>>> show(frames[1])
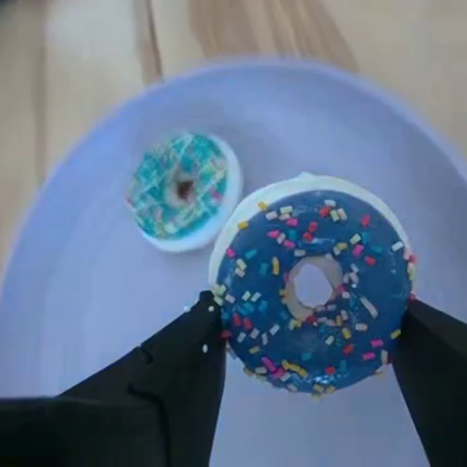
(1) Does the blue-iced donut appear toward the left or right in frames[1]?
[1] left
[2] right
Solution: 2
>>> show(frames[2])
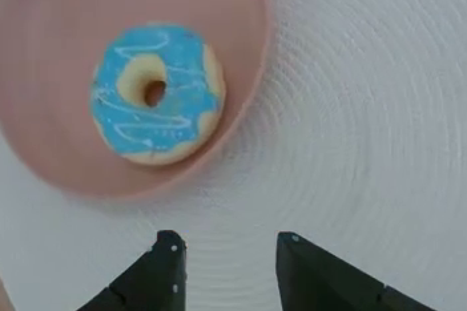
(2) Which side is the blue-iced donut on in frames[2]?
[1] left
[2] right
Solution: 1
